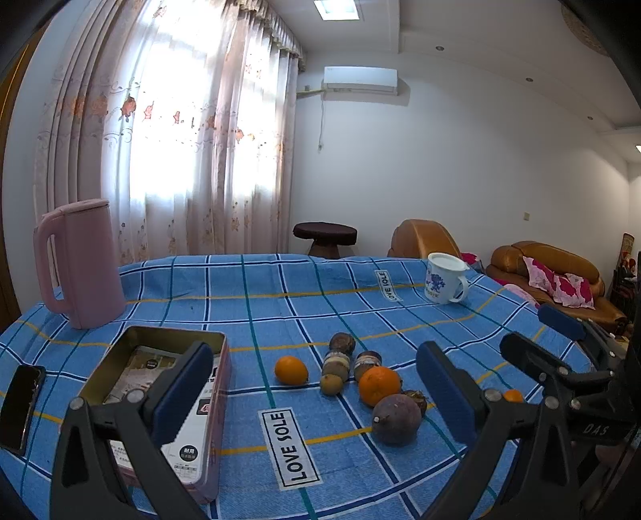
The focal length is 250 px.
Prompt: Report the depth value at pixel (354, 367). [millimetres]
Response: 281

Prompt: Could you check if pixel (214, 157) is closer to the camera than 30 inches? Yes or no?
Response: No.

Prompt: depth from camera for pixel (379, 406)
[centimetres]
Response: 20.6

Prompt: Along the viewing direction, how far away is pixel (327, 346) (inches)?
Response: 13.6

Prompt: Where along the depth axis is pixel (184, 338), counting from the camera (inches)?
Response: 10.8

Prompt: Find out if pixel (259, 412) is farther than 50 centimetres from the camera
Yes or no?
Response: No.

